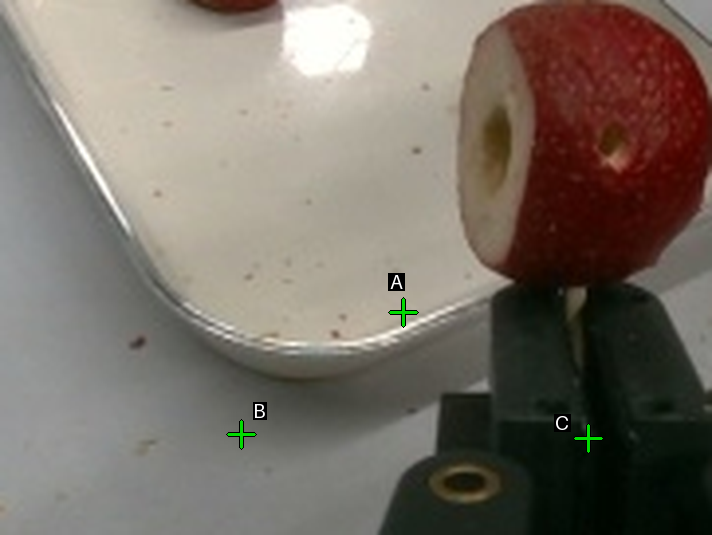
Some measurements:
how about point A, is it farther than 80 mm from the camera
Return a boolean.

True

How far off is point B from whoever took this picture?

144 mm

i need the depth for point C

74 mm

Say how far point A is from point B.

38 mm

